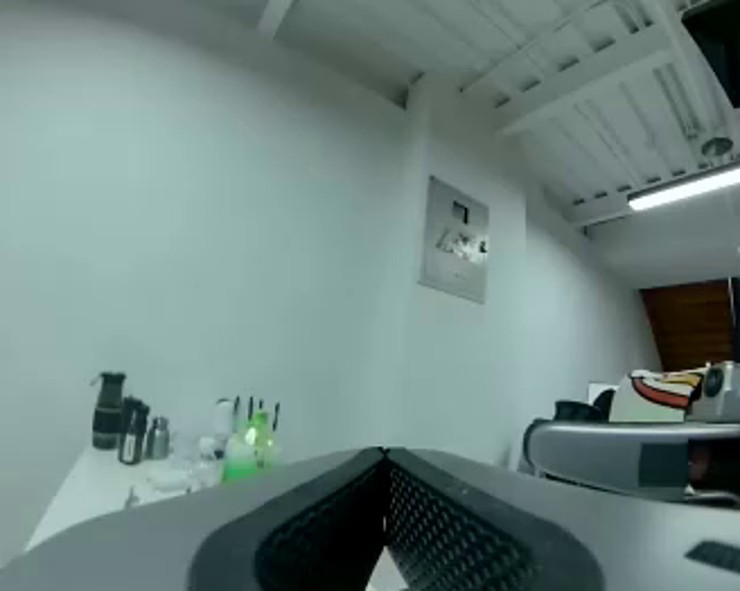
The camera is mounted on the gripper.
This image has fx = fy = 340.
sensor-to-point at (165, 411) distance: 1.15 m
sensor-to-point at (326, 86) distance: 1.65 m
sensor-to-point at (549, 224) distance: 2.74 m
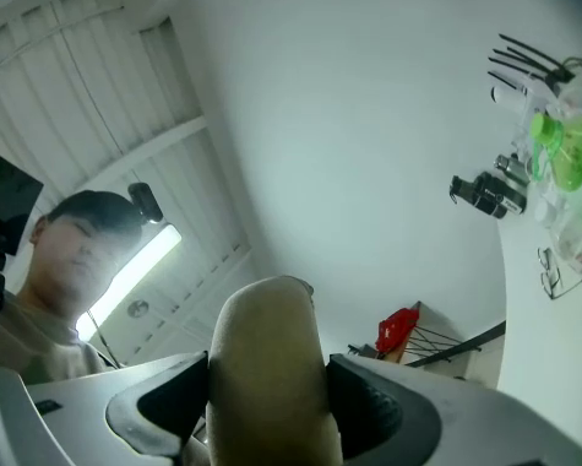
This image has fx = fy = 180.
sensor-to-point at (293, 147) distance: 1.18 m
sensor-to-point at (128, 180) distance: 1.15 m
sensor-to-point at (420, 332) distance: 1.39 m
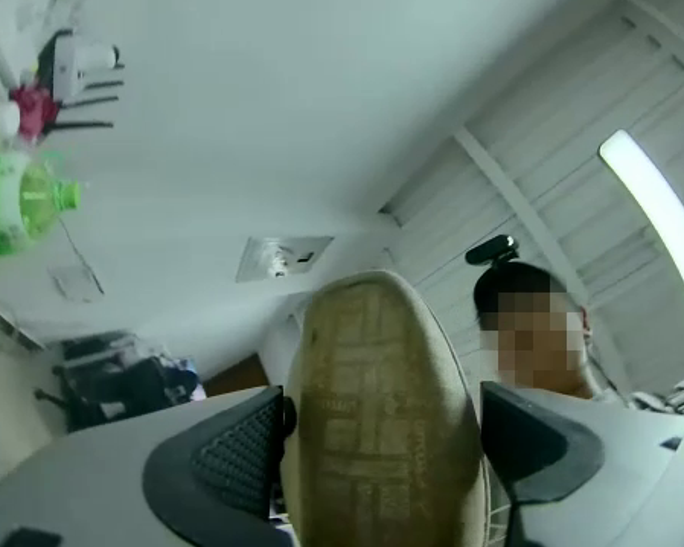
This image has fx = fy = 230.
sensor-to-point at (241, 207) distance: 1.20 m
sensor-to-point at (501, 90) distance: 1.07 m
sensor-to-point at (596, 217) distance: 0.86 m
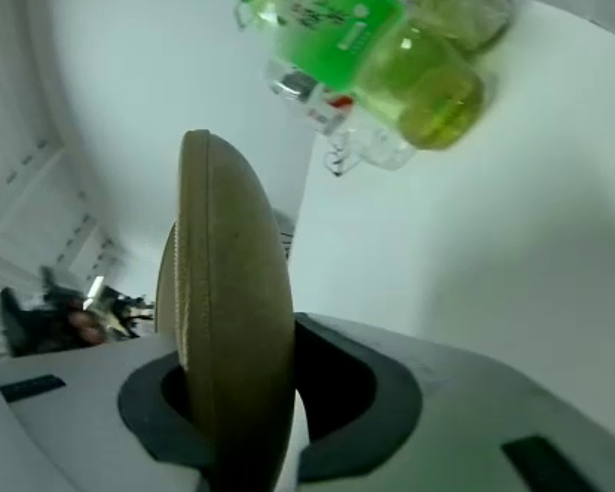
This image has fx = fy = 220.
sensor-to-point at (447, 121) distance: 0.20 m
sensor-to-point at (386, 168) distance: 0.31 m
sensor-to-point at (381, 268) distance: 0.28 m
